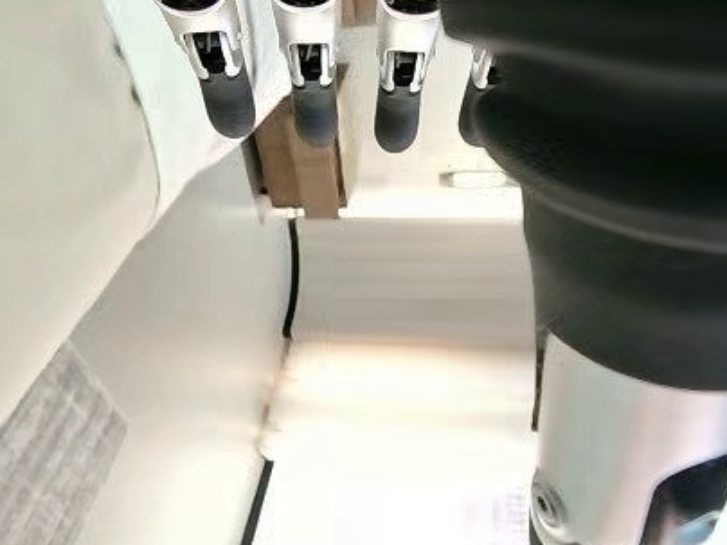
Q: Tell me the distance from the camera to the spot at pixel (314, 450).
A. 101.3 cm B. 47.2 cm C. 217.5 cm
A: C
Q: Tell me the distance from the camera to the spot at pixel (682, 428).
A. 3.3 cm B. 5.6 cm C. 9.4 cm D. 1.9 cm
A: C
Q: Tell me the distance from the camera to the spot at pixel (29, 195).
A. 26.0 cm B. 62.1 cm C. 16.8 cm D. 40.2 cm
A: D
Q: Tell me the distance from the camera to the spot at pixel (630, 202).
A. 6.6 cm B. 4.0 cm C. 2.4 cm
A: A
Q: Tell me the distance from the camera to the spot at pixel (360, 432).
A. 425.5 cm B. 220.8 cm
A: B
Q: Tell me the distance from the camera to the spot at pixel (33, 189).
A. 77.4 cm B. 40.5 cm
A: B
